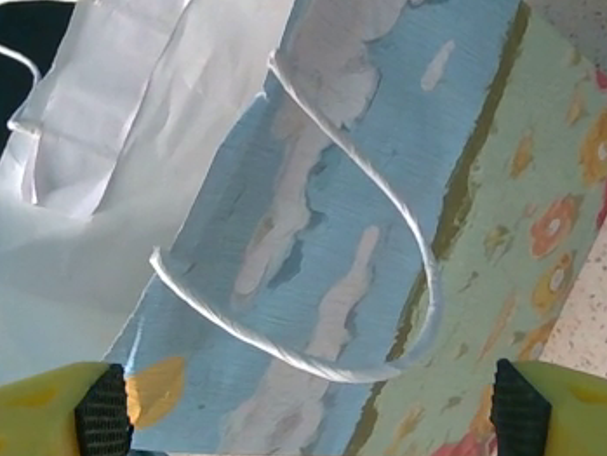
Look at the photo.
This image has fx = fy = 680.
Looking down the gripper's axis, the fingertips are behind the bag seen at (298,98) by 11.1 cm.
